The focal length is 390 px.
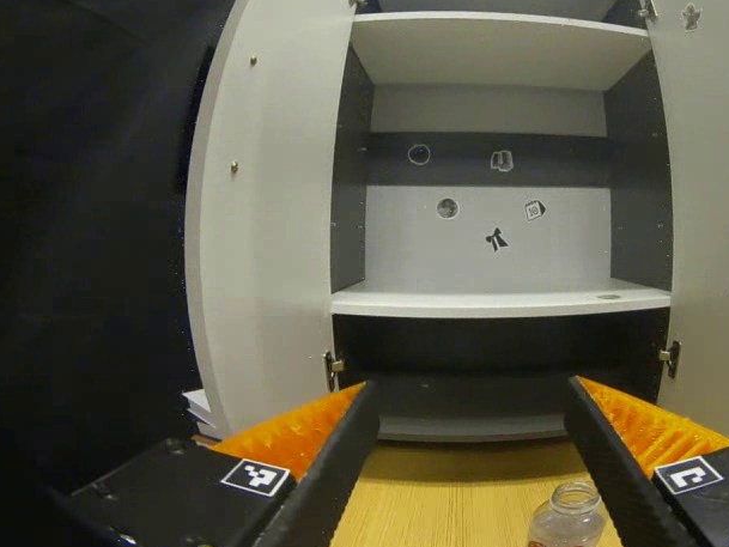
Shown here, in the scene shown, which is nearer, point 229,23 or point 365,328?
point 229,23

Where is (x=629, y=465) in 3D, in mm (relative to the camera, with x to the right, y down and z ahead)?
(62, 62, 72)

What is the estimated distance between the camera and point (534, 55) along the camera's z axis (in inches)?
17.95

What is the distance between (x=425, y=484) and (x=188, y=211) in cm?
52.0

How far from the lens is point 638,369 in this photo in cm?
45.2

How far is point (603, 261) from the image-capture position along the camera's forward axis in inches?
23.99

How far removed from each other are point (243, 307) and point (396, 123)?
534 mm

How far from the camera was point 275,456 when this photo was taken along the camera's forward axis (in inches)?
4.06

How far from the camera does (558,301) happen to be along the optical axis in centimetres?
43.3

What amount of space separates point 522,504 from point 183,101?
122.7cm

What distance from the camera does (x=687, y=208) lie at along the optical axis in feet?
1.05

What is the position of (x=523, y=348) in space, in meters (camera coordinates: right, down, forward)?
(0.285, 0.168, 0.658)

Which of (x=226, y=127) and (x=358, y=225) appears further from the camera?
(x=358, y=225)

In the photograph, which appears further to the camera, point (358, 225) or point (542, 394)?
point (358, 225)

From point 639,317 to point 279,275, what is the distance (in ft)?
1.63

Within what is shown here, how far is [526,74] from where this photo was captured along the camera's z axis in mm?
532

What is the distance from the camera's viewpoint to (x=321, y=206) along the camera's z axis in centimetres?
41.3
